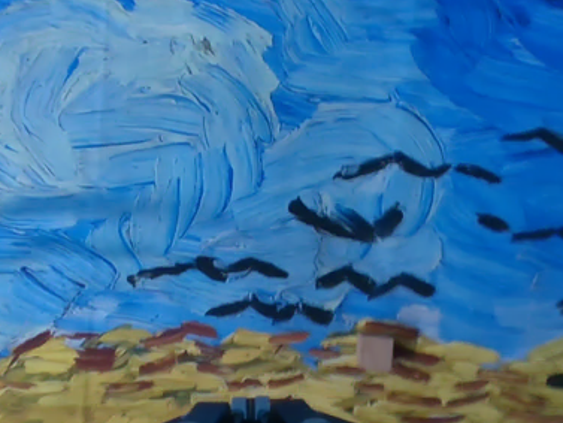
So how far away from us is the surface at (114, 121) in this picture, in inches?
~16.6 in
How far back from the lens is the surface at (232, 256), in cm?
~42.0 cm
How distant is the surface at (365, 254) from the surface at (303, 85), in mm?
~112 mm
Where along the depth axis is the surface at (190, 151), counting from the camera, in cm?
~42.1 cm
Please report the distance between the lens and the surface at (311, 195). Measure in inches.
~16.6 in
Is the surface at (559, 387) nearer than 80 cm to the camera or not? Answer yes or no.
yes
